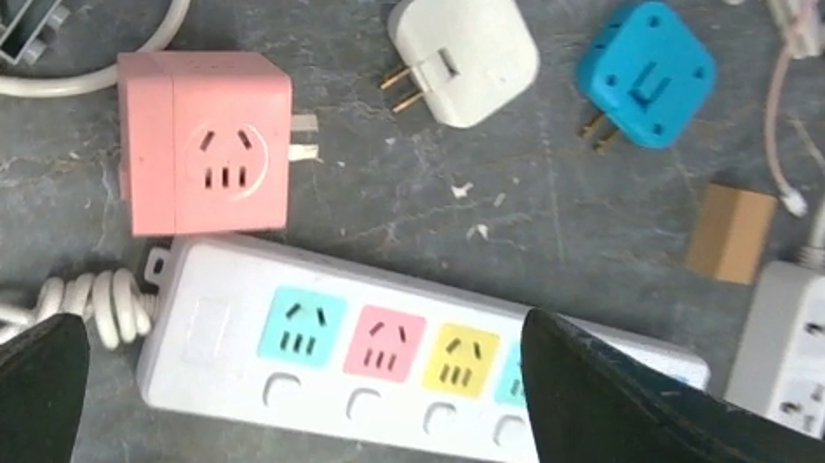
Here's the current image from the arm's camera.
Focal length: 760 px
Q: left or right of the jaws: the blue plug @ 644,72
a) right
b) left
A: a
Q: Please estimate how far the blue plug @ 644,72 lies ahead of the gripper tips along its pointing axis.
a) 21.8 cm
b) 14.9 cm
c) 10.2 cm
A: a
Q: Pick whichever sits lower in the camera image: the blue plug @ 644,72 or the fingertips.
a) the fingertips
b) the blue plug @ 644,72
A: a
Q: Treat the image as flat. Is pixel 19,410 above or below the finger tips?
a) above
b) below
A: b
